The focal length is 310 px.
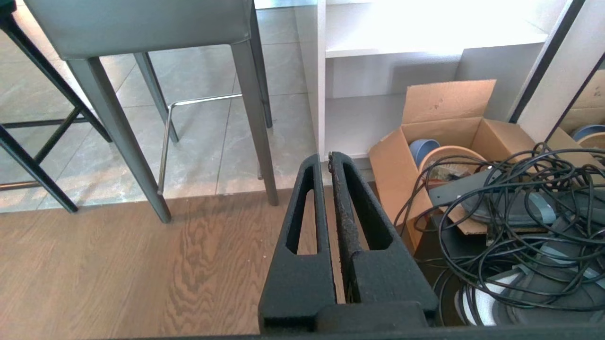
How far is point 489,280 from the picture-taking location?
47.6cm

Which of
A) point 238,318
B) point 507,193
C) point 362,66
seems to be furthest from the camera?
point 362,66

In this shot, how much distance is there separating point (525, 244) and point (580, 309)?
0.325ft

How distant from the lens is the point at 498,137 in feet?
2.65

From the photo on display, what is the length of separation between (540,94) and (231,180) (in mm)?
934

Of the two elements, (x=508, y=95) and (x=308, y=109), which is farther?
(x=308, y=109)

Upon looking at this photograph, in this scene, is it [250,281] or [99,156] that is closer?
[250,281]

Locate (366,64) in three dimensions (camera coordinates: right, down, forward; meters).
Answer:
(0.224, -0.384, 1.099)

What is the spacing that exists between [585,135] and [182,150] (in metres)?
1.29

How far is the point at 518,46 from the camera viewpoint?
0.80 meters

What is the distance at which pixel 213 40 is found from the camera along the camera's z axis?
23.98 inches

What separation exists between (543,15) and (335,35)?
0.49m

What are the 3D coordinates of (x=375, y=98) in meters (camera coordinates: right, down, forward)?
(0.276, -0.280, 1.168)

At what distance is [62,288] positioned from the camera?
31.95 inches

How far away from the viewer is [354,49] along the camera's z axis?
704mm

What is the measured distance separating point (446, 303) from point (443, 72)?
2.913ft

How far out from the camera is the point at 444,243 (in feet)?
1.75

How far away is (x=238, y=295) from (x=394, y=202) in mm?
461

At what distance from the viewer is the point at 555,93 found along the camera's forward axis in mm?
719

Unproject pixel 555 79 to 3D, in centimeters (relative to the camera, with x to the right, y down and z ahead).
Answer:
(59.8, -22.0, 71.8)

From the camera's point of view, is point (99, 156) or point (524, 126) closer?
point (524, 126)

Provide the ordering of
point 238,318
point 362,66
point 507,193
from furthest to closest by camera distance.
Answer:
point 362,66, point 238,318, point 507,193

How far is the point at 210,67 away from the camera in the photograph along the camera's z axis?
1.65 metres
